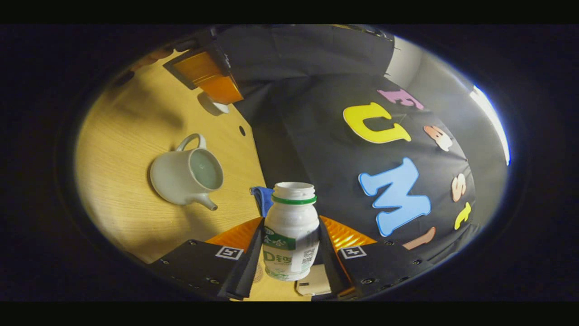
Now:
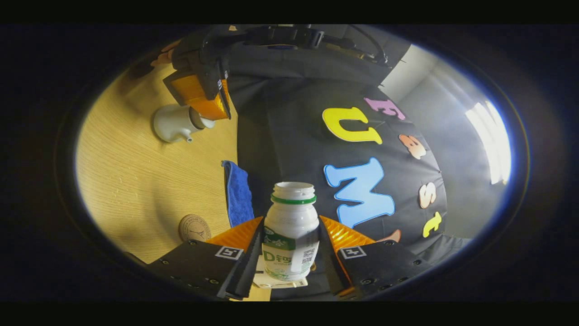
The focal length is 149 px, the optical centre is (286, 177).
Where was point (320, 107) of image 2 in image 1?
[338, 107]
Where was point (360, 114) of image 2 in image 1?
[381, 109]
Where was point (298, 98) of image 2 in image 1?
[312, 99]
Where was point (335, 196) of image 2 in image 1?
[374, 205]
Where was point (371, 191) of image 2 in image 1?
[408, 194]
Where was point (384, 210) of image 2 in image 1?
[421, 210]
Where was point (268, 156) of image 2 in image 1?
[297, 172]
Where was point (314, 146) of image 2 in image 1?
[343, 152]
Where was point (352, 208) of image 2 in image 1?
[391, 214]
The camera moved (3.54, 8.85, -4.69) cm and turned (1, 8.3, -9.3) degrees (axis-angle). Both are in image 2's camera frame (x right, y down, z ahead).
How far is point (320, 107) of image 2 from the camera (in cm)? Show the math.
Same point in image 1: (338, 107)
Lens distortion: too large to triangulate
Depth ≈ 74.9 cm
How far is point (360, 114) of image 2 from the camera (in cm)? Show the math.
Same point in image 1: (381, 109)
Lens distortion: too large to triangulate
Depth ≈ 73.5 cm
